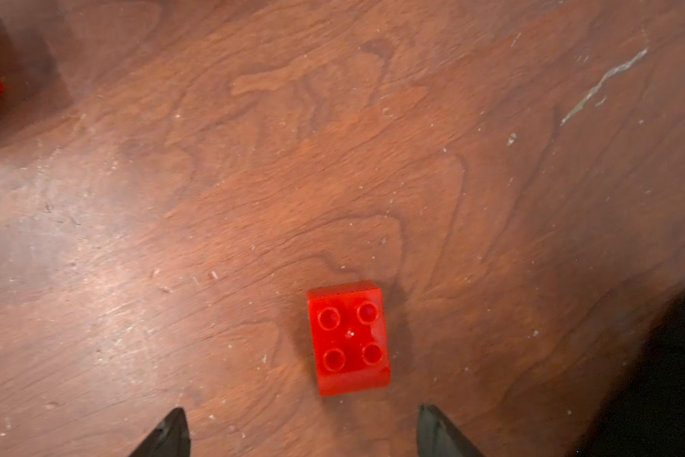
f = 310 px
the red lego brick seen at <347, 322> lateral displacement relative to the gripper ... Right by 17mm
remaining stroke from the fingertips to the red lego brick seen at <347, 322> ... 43mm
